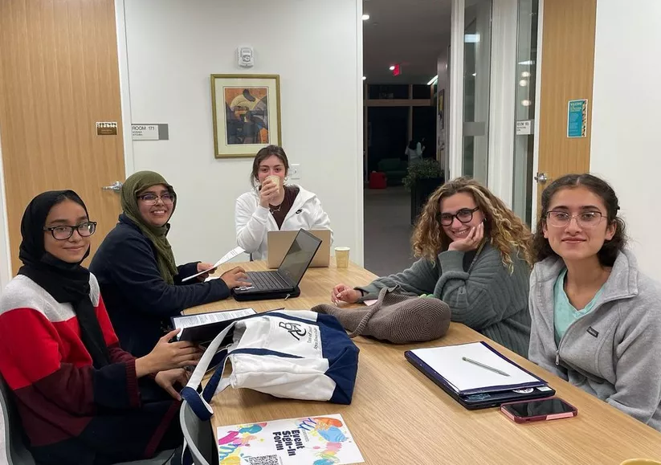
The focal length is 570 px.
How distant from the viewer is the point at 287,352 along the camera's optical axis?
136cm

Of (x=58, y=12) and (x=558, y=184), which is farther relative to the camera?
(x=58, y=12)

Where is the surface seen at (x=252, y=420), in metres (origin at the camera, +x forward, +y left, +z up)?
(1.24, 0.17, -0.41)

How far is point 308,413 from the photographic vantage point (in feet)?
4.17

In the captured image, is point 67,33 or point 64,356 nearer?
point 64,356

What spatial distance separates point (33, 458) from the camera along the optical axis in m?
1.33

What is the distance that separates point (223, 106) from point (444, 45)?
5291 mm

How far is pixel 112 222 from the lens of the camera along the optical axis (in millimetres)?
4219

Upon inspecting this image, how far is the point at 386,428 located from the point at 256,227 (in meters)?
2.02

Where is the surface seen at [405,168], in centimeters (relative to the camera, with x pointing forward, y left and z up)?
(1513, -200, 172)

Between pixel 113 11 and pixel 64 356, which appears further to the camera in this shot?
pixel 113 11

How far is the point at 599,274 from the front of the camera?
154cm

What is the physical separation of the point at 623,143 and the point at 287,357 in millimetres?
3130

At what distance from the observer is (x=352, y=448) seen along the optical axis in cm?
112

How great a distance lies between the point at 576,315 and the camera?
1528 mm

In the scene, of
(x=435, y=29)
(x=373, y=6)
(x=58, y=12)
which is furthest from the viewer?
(x=435, y=29)

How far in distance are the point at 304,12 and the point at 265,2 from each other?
0.31 m

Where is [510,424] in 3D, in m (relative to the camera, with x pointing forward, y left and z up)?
(1.20, -0.38, -0.41)

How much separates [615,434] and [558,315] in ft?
1.53

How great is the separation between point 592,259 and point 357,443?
0.84 metres

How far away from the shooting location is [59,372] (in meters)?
1.43

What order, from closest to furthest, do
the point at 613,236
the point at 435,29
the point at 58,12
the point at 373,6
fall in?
the point at 613,236 → the point at 58,12 → the point at 373,6 → the point at 435,29

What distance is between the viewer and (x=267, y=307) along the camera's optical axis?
6.89ft
